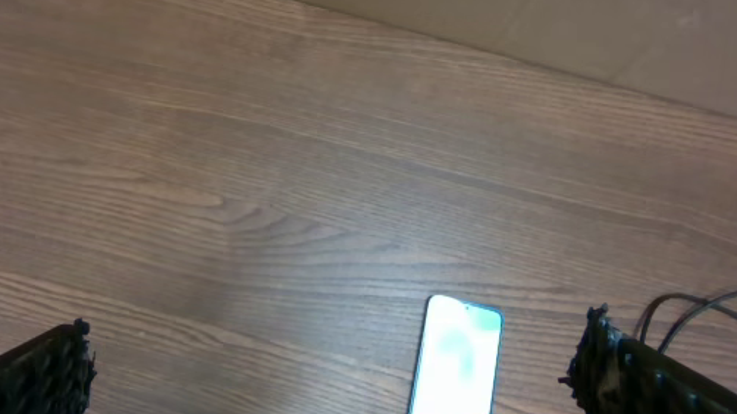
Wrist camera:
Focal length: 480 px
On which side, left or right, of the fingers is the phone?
right
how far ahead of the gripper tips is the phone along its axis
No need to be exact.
269 mm
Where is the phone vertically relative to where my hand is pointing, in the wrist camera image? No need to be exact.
down by 274 mm
